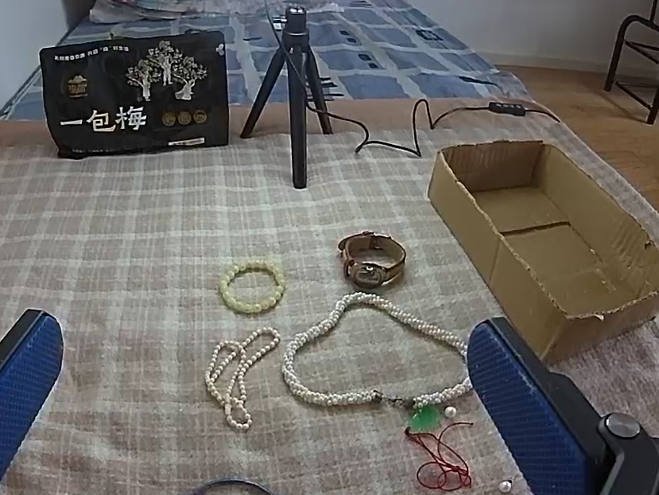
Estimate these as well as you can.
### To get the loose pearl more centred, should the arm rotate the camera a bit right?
yes

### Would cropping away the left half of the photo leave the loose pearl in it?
yes

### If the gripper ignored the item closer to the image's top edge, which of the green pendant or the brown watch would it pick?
the green pendant

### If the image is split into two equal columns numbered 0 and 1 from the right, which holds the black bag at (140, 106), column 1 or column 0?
column 1

